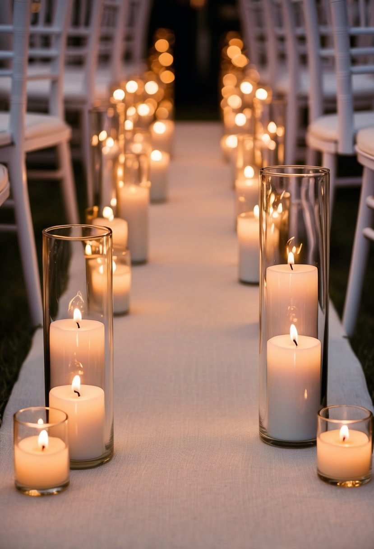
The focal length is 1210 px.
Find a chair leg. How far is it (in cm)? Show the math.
Pixel: (25, 235)
Edge pixels: (12, 151), (37, 324)
Size in the image = √((37 − 12)² + (324 − 151)²) = 175 px
Physical size ≈ 34.6 cm
Distance from the camera = focal length × physical size / size in the image = 1210 × 34.6 / 175 = 239.2 cm
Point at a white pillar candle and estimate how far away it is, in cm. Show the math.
Pixel: (293, 387)
Edge pixels: (292, 439), (295, 331)
Size in the image = √((295 − 292)² + (439 − 331)²) = 108 px
Physical size ≈ 15.0 cm
Distance from the camera = focal length × physical size / size in the image = 1210 × 15.0 / 108 = 168.1 cm
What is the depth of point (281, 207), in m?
1.694
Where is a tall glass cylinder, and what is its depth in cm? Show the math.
Pixel: (292, 302)
Edge pixels: (290, 444), (297, 165)
Size in the image = √((297 − 290)² + (444 − 165)²) = 279 px
Physical size ≈ 39.3 cm
Distance from the camera = focal length × physical size / size in the image = 1210 × 39.3 / 279 = 170.4 cm
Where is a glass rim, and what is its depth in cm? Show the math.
Pixel: (295, 170)
Edge pixels: (260, 170), (329, 170)
Size in the image = 329 − 260 = 69 px
Physical size ≈ 9.9 cm
Distance from the camera = focal length × physical size / size in the image = 1210 × 9.9 / 69 = 173.6 cm
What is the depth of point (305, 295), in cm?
172.1
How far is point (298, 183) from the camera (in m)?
1.706
